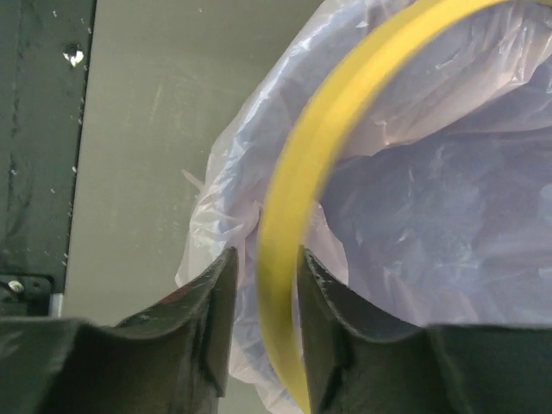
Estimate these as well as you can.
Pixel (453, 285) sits 27.0 centimeters from the camera.
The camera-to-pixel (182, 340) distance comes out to 6.3 centimeters.
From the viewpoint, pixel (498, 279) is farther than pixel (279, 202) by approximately 12.3 centimeters.
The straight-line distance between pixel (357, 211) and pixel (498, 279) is 13.3 centimeters.
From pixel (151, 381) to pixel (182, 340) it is 1.0 centimeters.
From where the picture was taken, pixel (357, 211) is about 33.9 centimeters away.
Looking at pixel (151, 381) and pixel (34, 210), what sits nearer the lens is pixel (151, 381).
